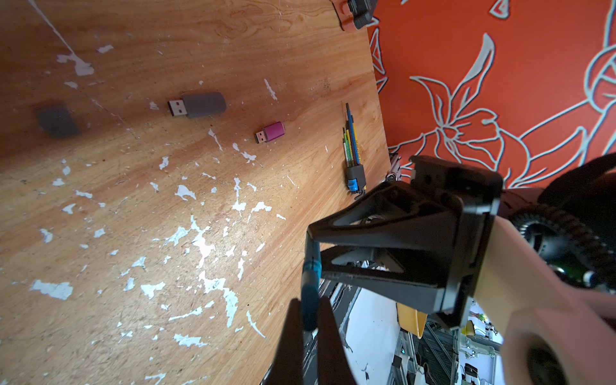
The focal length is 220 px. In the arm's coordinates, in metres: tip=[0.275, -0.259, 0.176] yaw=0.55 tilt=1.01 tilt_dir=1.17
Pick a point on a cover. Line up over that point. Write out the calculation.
Cover: pixel (310, 308)
Where the gripper would land: (172, 254)
Error right in the picture: about -0.006 m (as if seen from straight overhead; perspective puts the point's pixel right of the landing spot)
Error up in the picture: about 0.004 m
Picture right, in the arm's axes = (cos(yaw), sin(yaw)) = (cos(0.55), sin(0.55)) = (0.853, 0.523)
Picture up, in the arm's axes = (-sin(yaw), cos(yaw)) = (-0.523, 0.853)
Move = error right * picture right + error up * picture up = -0.006 * (0.853, 0.523) + 0.004 * (-0.523, 0.853) = (-0.007, 0.000) m
Goal = tip + move = (0.275, -0.259) + (-0.007, 0.000) = (0.268, -0.259) m
Distance to move = sqrt((-0.007)^2 + 0.000^2) = 0.007 m
Lined up before the move (within 0.02 m)? 0.007 < 0.02, so yes
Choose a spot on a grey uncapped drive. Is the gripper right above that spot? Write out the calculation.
Grey uncapped drive: pixel (198, 105)
Where the gripper would land: (172, 254)
Error right in the picture: about 0.015 m
Error up in the picture: about 0.127 m
Picture right, in the arm's axes = (cos(yaw), sin(yaw)) = (cos(0.55), sin(0.55)) = (0.853, 0.523)
Picture up, in the arm's axes = (-sin(yaw), cos(yaw)) = (-0.523, 0.853)
Move = error right * picture right + error up * picture up = 0.015 * (0.853, 0.523) + 0.127 * (-0.523, 0.853) = (-0.054, 0.116) m
Goal = tip + move = (0.275, -0.259) + (-0.054, 0.116) = (0.221, -0.143) m
Distance to move = sqrt((-0.054)^2 + 0.116^2) = 0.128 m
Lined up (within 0.02 m)? 0.128 >= 0.02, so no
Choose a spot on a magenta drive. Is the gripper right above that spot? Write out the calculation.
Magenta drive: pixel (270, 132)
Where the gripper would land: (172, 254)
Error right in the picture: about 0.103 m
Error up in the picture: about 0.121 m
Picture right, in the arm's axes = (cos(yaw), sin(yaw)) = (cos(0.55), sin(0.55)) = (0.853, 0.523)
Picture up, in the arm's axes = (-sin(yaw), cos(yaw)) = (-0.523, 0.853)
Move = error right * picture right + error up * picture up = 0.103 * (0.853, 0.523) + 0.121 * (-0.523, 0.853) = (0.025, 0.157) m
Goal = tip + move = (0.275, -0.259) + (0.025, 0.157) = (0.300, -0.102) m
Distance to move = sqrt(0.025^2 + 0.157^2) = 0.159 m
Lined up (within 0.02 m)? 0.159 >= 0.02, so no
